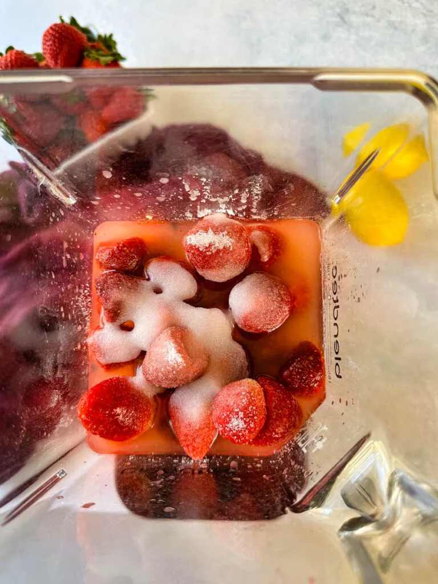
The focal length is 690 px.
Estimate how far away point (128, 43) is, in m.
0.592
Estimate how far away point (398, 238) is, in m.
0.491
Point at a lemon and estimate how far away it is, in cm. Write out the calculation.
Pixel: (375, 211)
Edge pixels: (359, 179), (393, 244)
Span in pixels = sqrt((393 - 359)^2 + (244 - 179)^2) = 73 px
Real span: about 5.3 cm
Depth = focal length * real span / span in pixels = 690 * 5.3 / 73 = 50.1 cm
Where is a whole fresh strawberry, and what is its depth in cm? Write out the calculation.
Pixel: (63, 45)
Edge pixels: (61, 68), (63, 19)
Span in pixels = sqrt((63 - 61)^2 + (68 - 19)^2) = 49 px
Real span: about 3.6 cm
Depth = focal length * real span / span in pixels = 690 * 3.6 / 49 = 50.7 cm
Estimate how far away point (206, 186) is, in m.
0.519
